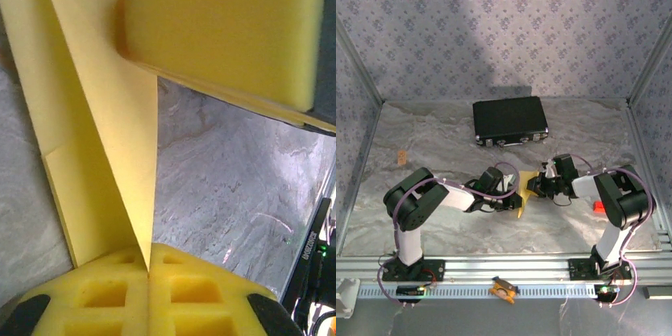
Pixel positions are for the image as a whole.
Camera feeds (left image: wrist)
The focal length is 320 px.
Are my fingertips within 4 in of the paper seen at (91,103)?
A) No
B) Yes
B) Yes
